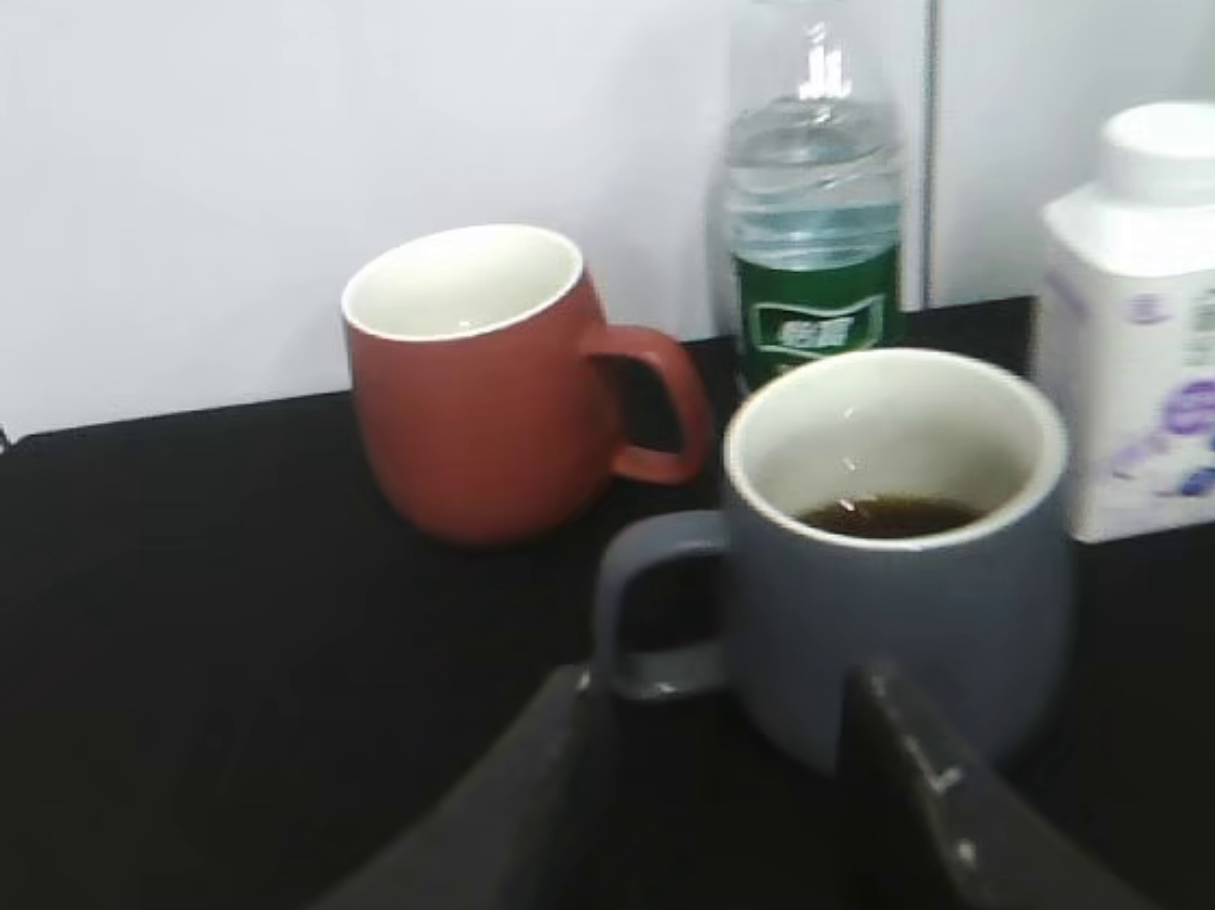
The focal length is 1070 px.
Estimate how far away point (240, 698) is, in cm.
31.0
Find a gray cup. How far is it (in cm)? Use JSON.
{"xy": [903, 580], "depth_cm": 22.3}
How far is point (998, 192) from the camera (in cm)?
42.2
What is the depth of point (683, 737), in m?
0.28
